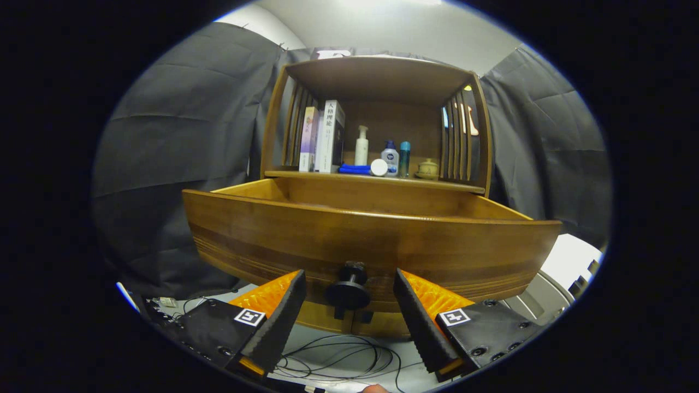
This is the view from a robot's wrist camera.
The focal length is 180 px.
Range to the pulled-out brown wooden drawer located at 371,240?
150 millimetres
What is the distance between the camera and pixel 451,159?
551 millimetres
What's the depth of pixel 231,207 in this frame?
167 millimetres
